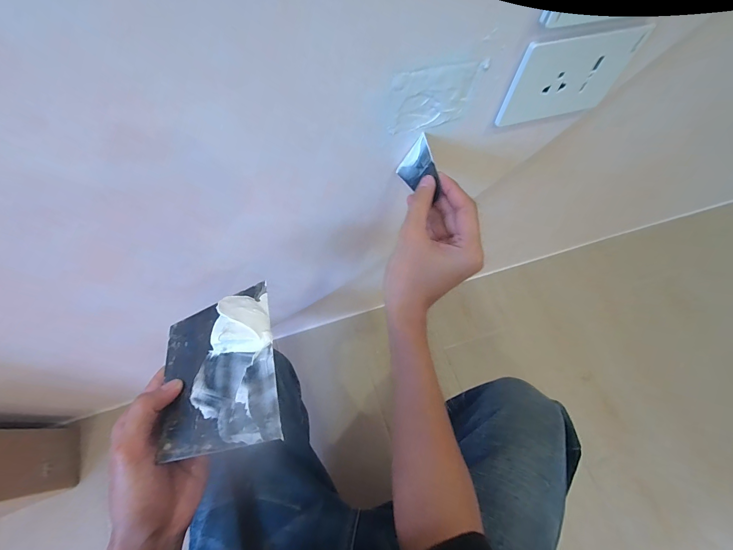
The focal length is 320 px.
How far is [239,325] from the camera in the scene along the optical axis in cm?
27.3

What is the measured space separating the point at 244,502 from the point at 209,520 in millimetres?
45

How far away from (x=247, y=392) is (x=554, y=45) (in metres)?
0.373

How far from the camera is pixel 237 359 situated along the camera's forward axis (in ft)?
0.890

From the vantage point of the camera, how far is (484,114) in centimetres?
30.8

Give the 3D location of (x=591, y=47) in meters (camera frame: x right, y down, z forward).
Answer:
(0.191, -0.193, 0.268)

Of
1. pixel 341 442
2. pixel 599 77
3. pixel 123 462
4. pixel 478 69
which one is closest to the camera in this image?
pixel 123 462

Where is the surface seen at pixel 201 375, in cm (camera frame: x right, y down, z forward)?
(-14.2, 8.6, 27.1)

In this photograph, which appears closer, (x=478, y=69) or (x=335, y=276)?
(x=478, y=69)

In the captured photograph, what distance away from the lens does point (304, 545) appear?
0.378 metres

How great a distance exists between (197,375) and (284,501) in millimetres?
249

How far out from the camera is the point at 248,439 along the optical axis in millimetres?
232

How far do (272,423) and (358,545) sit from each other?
26.7 cm

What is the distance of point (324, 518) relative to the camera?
0.399 meters

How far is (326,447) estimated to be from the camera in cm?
71.4

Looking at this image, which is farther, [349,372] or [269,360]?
[349,372]

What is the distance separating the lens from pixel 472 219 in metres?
0.268

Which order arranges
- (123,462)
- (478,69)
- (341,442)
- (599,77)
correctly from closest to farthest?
(123,462) → (478,69) → (599,77) → (341,442)

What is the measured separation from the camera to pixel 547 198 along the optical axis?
53.7 cm

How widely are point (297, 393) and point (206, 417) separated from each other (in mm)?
318

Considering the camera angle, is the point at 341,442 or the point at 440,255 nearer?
the point at 440,255

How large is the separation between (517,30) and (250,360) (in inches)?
13.14

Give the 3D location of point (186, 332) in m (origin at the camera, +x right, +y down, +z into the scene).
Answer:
(-0.171, 0.054, 0.300)
